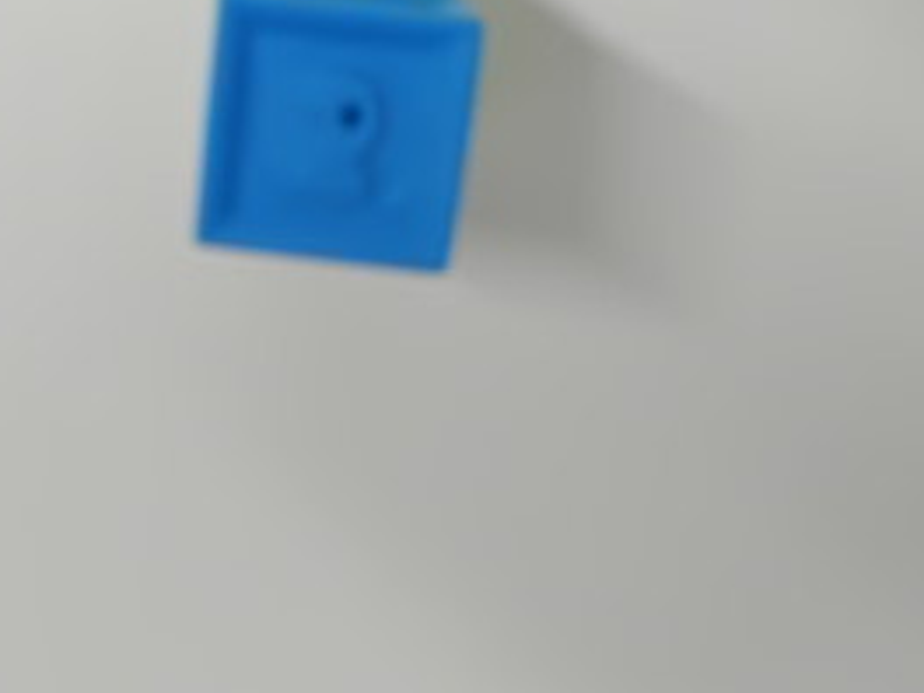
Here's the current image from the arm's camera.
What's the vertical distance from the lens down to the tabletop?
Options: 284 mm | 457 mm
457 mm
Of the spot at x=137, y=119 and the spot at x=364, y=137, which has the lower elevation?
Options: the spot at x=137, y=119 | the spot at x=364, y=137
the spot at x=137, y=119
